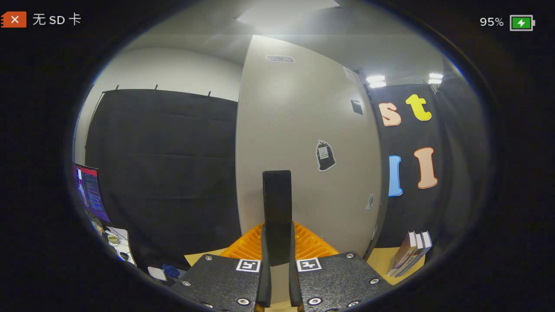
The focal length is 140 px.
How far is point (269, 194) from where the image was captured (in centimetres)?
13.4

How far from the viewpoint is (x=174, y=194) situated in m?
0.905

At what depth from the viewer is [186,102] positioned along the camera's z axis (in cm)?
103.7

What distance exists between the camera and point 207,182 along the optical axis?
112.8cm

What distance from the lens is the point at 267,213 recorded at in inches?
5.26

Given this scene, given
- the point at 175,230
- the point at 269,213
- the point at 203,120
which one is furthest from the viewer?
the point at 203,120

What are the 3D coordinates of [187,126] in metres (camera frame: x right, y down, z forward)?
(-0.845, -0.360, 1.039)

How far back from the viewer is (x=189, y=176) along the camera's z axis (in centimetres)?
102.0

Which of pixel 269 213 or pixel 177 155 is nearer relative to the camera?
pixel 269 213

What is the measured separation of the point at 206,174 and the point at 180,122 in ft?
1.950

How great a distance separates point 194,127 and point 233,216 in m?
1.029

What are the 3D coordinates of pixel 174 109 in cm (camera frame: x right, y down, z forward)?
(-98.9, -55.6, 95.4)

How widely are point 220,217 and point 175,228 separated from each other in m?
0.467

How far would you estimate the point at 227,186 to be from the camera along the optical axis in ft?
4.086

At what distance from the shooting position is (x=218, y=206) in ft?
3.778

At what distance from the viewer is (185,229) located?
0.897 m

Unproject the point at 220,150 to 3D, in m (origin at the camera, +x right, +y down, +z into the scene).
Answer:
(-0.565, -0.124, 1.247)

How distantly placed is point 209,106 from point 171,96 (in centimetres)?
44.8

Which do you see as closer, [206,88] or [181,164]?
[181,164]

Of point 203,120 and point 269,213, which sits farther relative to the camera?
point 203,120

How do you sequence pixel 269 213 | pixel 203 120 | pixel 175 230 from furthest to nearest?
pixel 203 120
pixel 175 230
pixel 269 213

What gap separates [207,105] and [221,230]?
4.607ft

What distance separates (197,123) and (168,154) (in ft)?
1.408
